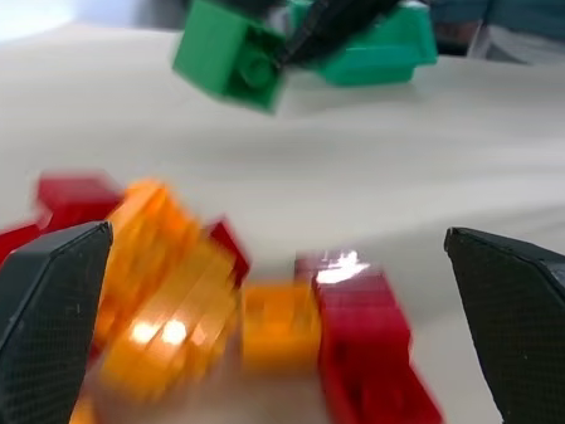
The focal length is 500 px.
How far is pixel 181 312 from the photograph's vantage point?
0.648 feet

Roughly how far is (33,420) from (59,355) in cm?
1.1

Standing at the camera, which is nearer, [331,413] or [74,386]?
[74,386]

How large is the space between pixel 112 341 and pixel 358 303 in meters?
0.10

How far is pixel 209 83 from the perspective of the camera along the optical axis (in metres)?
0.20

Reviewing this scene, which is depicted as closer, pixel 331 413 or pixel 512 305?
pixel 512 305

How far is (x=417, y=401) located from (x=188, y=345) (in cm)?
8.8

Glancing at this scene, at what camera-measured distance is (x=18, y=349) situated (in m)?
0.06

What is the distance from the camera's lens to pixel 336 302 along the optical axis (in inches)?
8.16

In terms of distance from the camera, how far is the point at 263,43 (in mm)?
211

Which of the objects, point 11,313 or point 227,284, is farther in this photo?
point 227,284

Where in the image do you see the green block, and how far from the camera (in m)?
(230, 50), 0.194 m

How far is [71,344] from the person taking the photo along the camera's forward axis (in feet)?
0.25

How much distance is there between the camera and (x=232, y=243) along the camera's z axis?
0.26m

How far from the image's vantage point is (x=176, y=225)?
0.21 m

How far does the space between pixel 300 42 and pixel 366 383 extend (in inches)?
5.41

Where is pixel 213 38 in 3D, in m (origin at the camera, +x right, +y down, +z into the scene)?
(-0.029, -0.073, 0.208)

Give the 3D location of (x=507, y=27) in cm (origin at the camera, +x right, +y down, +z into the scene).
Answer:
(42.4, -35.0, 96.4)
